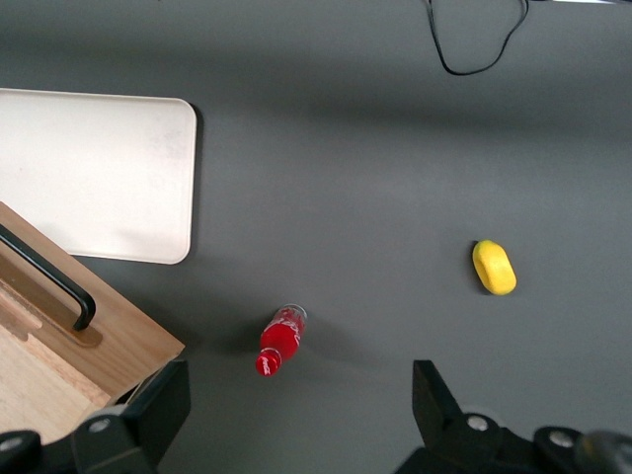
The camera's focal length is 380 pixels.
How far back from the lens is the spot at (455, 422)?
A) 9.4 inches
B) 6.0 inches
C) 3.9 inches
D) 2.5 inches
C

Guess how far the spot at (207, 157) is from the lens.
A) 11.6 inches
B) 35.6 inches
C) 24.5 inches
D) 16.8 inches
C

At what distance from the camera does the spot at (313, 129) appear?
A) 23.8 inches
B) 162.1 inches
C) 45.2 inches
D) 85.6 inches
A

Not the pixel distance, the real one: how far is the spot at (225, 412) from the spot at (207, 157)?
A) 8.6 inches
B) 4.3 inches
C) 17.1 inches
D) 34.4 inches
C

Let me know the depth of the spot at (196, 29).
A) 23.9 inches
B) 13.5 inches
A

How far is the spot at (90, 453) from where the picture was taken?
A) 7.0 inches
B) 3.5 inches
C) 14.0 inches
B

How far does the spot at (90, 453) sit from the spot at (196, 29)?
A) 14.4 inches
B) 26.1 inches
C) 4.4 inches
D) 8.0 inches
B

